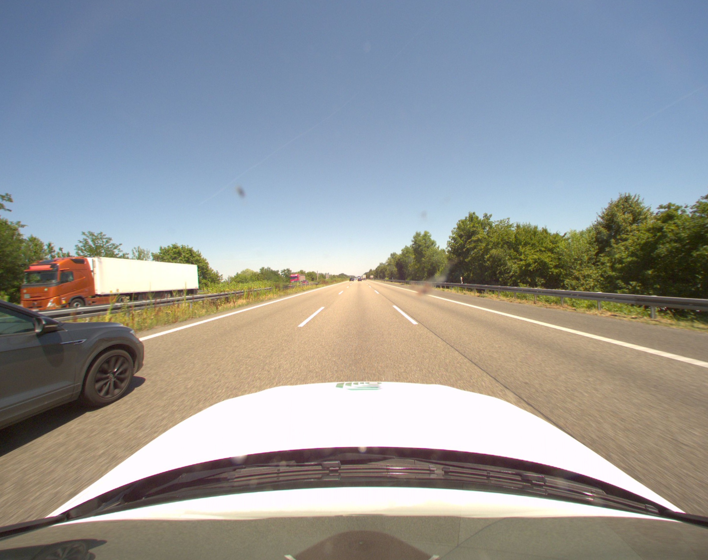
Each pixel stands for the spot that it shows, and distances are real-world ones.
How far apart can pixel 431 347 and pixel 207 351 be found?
4718mm

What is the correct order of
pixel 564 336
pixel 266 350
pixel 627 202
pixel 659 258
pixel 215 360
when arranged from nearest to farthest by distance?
1. pixel 215 360
2. pixel 266 350
3. pixel 564 336
4. pixel 659 258
5. pixel 627 202

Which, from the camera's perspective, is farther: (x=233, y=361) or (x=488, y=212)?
(x=488, y=212)

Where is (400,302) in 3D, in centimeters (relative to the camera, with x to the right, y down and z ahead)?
(275, 129, 1677)

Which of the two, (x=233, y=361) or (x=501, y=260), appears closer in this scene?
(x=233, y=361)

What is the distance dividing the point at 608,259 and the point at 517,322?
1741 cm

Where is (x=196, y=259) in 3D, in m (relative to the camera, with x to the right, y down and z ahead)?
(-30.33, -3.93, 54.07)

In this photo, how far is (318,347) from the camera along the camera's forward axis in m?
6.21

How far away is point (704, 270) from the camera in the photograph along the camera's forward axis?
11.8 m

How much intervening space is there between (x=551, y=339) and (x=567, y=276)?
18.8 metres

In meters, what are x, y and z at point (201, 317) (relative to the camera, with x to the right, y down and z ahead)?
(-6.34, 1.53, 11.74)

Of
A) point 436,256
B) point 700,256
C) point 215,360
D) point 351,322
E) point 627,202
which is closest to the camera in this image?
point 215,360

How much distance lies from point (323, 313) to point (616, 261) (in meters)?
20.5

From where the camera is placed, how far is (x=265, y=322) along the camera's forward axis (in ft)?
32.9

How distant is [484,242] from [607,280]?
9959 millimetres

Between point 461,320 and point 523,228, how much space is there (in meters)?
20.2

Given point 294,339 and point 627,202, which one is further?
point 627,202

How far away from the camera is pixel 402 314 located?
11.3 m

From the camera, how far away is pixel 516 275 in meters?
23.5

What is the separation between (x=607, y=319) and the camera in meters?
9.24

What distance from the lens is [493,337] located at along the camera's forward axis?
271 inches

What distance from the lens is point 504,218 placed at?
3475cm

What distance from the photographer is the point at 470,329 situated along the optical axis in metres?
7.99
